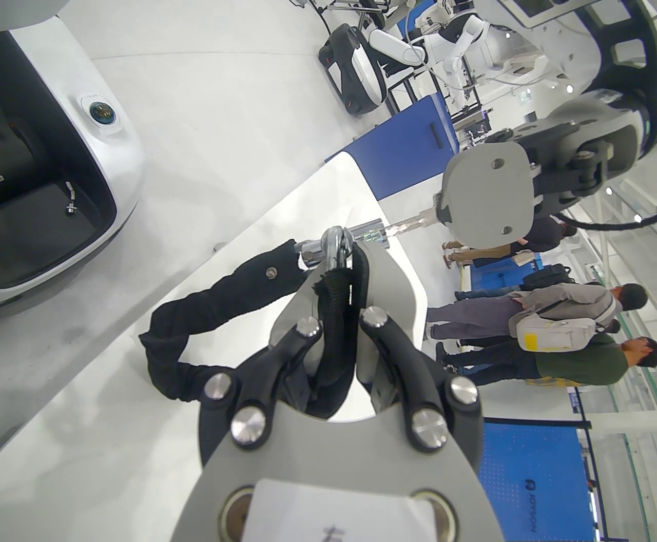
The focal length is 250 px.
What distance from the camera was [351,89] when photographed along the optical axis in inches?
86.22

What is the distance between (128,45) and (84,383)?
139.1 cm

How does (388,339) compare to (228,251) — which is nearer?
(388,339)

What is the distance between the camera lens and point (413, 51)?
2198 millimetres

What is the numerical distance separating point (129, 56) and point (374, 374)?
1.480m

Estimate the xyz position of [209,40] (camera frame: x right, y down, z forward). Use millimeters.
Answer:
(-721, -1190, 1238)

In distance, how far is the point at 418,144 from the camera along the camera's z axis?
4.785 feet

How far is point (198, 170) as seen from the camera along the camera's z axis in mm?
1015

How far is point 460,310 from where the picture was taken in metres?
2.115

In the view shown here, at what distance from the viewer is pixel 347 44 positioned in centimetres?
203.9

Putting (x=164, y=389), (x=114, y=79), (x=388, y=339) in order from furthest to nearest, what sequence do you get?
1. (x=114, y=79)
2. (x=164, y=389)
3. (x=388, y=339)

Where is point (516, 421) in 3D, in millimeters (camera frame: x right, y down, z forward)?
(1748, 1629, 2385)

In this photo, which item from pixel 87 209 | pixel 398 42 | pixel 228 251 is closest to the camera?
pixel 228 251

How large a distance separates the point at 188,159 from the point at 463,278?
4.161 metres

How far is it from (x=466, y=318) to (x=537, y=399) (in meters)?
1.419

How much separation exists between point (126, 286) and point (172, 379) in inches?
28.71

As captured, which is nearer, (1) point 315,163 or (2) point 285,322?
(2) point 285,322

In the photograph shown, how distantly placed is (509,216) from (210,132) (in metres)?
1.330

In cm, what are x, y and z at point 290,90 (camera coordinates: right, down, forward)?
(-35.8, -119.7, 170.4)

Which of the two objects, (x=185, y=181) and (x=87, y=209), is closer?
(x=87, y=209)

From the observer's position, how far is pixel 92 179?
0.470 metres

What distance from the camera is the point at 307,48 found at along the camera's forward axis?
2033 millimetres

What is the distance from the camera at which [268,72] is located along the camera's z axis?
1.555 meters
